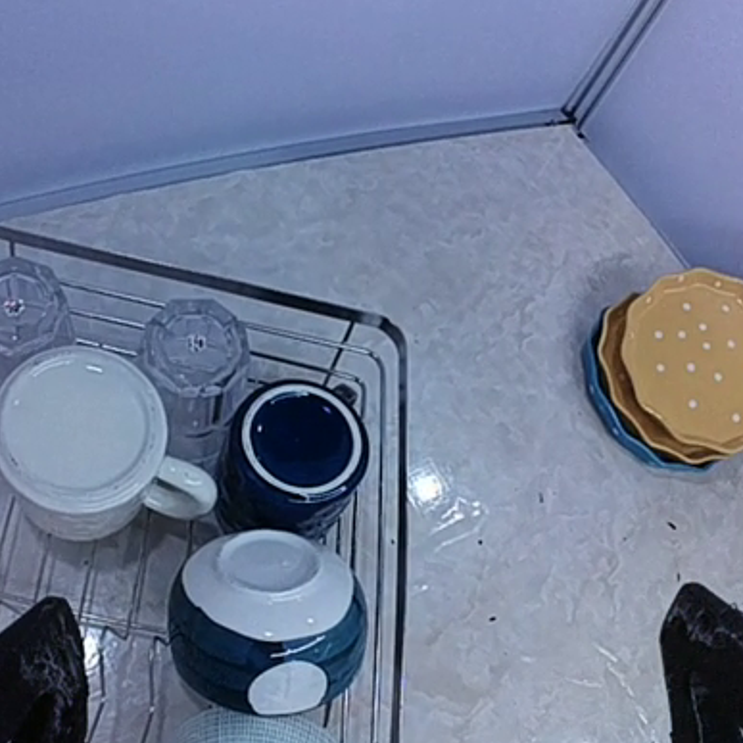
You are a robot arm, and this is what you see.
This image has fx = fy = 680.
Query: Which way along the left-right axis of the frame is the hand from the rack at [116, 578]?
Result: Right.
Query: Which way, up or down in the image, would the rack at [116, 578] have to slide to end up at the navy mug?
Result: Up.
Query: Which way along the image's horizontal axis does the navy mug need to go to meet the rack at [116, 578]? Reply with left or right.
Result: Left.
